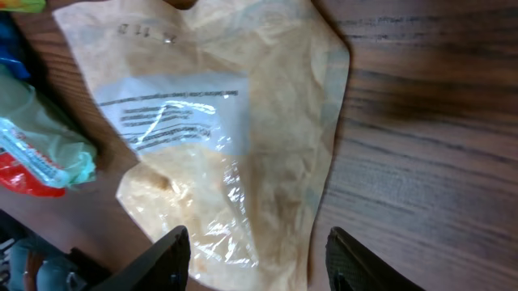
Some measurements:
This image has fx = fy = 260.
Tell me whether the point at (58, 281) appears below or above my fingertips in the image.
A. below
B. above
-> A
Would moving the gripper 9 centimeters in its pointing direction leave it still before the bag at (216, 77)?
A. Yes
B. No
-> B
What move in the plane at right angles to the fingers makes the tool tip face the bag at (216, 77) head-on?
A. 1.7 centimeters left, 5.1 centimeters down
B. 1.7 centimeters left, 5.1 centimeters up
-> B
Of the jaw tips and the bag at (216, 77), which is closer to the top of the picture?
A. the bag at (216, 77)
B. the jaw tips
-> A
